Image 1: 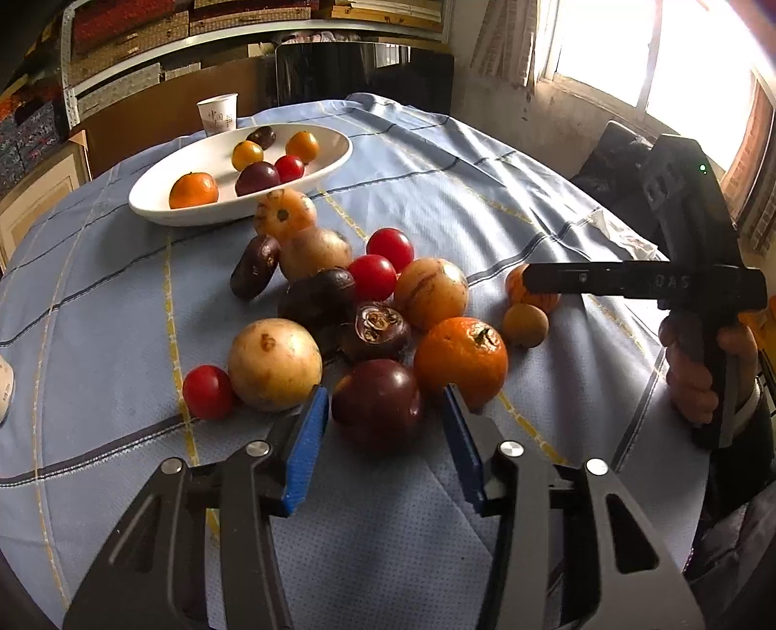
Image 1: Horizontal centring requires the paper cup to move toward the right.
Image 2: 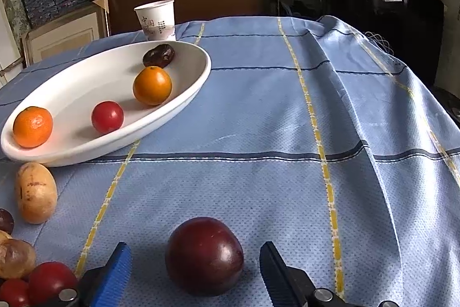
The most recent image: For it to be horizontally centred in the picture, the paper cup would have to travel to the right.
